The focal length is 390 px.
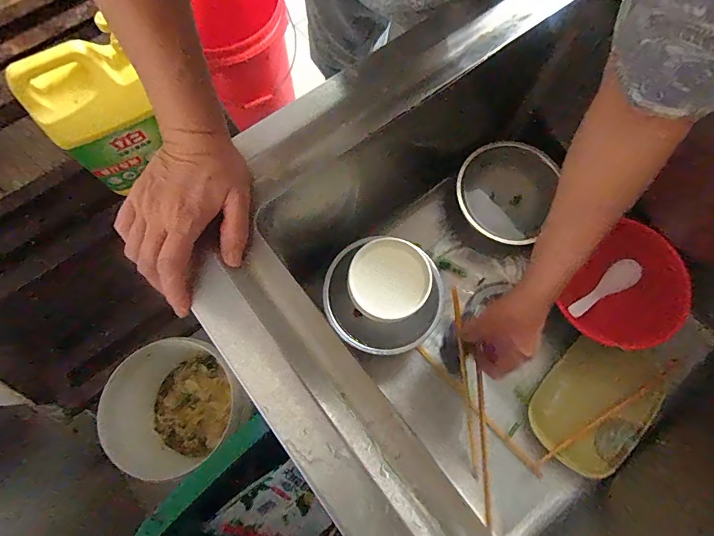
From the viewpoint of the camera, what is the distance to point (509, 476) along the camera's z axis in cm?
56.0

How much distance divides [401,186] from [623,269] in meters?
0.351

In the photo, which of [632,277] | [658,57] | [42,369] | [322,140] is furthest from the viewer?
[42,369]

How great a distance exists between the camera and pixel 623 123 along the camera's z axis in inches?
13.66

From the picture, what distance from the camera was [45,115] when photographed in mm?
586

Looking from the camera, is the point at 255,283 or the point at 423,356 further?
the point at 423,356

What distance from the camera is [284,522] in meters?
0.681

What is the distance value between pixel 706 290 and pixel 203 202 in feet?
2.194

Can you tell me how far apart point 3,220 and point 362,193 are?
76.4cm

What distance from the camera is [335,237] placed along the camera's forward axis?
1.981 feet

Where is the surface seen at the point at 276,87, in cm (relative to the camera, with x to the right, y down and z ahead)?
(-22.2, -49.8, 109.0)

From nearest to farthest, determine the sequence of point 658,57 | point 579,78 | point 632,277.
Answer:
1. point 658,57
2. point 579,78
3. point 632,277

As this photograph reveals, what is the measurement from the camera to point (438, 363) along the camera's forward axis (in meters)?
0.562

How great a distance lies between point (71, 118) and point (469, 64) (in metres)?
0.581

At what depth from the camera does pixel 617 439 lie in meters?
0.530

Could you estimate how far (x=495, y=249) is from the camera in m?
0.604

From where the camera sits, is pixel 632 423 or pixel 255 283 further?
pixel 632 423

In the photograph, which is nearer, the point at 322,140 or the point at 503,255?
the point at 322,140

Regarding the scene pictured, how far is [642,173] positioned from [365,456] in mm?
336

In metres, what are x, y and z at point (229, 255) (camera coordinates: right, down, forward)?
(-0.101, -0.010, 0.312)

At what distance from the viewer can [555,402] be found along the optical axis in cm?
55.8

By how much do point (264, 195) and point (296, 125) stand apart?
0.074 metres

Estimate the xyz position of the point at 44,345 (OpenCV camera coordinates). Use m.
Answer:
(-0.696, 0.174, 0.881)
